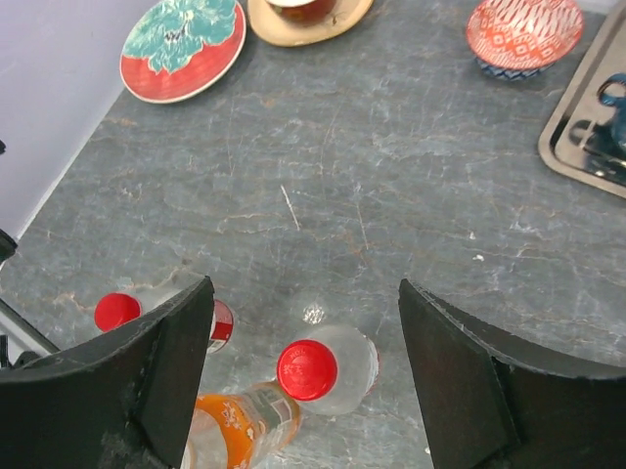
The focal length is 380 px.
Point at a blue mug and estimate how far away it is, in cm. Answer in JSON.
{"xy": [616, 102], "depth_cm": 39.8}
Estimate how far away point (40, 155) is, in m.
0.629
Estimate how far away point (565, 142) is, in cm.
42.6
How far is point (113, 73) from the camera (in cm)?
66.1
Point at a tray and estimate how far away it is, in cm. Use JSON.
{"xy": [577, 147], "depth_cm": 42.2}
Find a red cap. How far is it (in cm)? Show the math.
Pixel: (307, 363)
Opposite edges: (285, 348), (328, 391)
Apparent size = √((328 − 285)² + (391 − 348)²) = 61 px
Real size ≈ 3.2 cm
Distance = focal length × real size ÷ apparent size = 380 × 3.2 ÷ 61 = 19.9 cm
